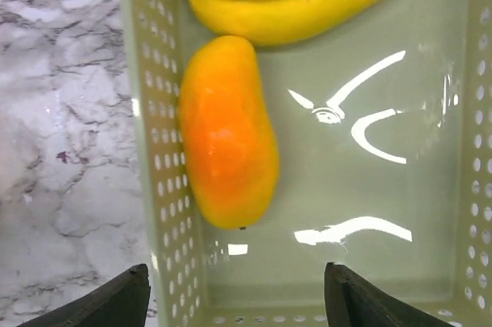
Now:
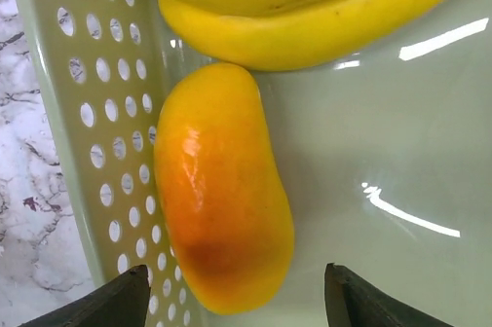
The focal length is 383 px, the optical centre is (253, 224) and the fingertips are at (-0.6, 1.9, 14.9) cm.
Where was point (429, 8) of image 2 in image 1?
[368, 2]
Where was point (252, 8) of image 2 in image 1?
out of view
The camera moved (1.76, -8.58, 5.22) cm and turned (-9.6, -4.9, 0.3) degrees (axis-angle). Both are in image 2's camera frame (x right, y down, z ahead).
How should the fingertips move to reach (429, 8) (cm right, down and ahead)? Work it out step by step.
Match in image 1: (368, 2)
Lens distortion: small
With the camera's turn undone = (368, 2) rotated by (9.6, 4.9, -0.3) degrees = (421, -104)
Shift in y = -104 - 8 = -112 px
Pixels from centre = -104 - 224 = -328 px
Depth = (focal length * move down - pixels from centre * move ahead) / shift = (383 * (-8.58) - (-328) * 5.22) / (-112) = (-3286.14 - (-1712.16)) / (-112) = -1573.98 / (-112) = 14.1 cm
Right of the camera: about 6.6 cm
Down from the camera: about -8.1 cm
Offset = (right, down, depth) - fingertips = (6.6, -8.1, 14.1) - (-0.6, 1.9, 14.9) = (7.2, -10.0, -0.8) cm
Is that point where the fingertips would close? no
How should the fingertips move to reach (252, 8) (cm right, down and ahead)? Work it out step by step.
Match in image 1: out of view, so can't triangulate
Depth: about 13.2 cm
Right of the camera = (x - centre x) * depth / focal length = (252 - 253) * 13.2 / 383 = 0.0 cm
Down from the camera = (y - centre y) * depth / focal length = (8 - 224) * 13.2 / 383 = -7.4 cm
Offset = (right, down, depth) - fingertips = (0.0, -7.4, 13.2) - (-0.6, 1.9, 14.9) = (0.6, -9.3, -1.7) cm
Is that point where the fingertips would close? no
